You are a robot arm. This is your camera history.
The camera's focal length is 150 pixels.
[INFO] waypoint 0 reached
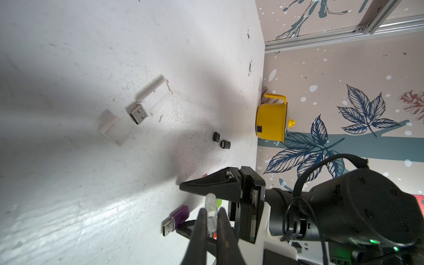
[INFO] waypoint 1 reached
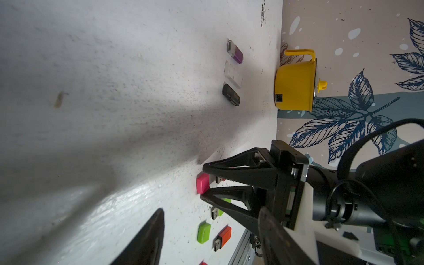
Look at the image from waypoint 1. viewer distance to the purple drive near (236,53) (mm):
239
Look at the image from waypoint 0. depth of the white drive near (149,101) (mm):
140
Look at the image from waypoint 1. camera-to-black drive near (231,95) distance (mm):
230
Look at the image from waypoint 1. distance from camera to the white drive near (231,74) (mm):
227
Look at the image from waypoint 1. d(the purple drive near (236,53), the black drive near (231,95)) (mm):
67
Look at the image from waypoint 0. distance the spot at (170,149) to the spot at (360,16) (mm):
892
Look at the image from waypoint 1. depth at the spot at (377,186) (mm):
131
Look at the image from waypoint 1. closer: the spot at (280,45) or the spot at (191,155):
spot at (191,155)
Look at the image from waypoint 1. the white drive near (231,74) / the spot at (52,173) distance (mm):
213
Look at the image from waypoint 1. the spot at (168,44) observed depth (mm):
133
